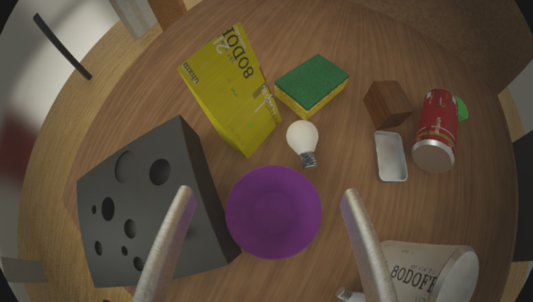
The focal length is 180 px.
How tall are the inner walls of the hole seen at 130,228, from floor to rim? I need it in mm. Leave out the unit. 7
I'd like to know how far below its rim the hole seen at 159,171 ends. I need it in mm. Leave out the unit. 13
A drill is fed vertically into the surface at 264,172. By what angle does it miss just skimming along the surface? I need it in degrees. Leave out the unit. 36
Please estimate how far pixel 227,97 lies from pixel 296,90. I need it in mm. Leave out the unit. 96
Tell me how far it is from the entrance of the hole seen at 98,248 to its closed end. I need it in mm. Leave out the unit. 6
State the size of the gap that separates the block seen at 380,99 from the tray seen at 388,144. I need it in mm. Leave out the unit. 6
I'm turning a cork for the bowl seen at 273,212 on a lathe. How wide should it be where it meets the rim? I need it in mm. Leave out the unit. 90
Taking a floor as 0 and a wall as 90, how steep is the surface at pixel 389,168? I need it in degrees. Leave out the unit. 0
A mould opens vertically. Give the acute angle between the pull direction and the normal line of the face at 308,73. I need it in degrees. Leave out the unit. 0
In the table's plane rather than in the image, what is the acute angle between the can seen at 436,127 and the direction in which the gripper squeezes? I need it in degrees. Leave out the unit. 52
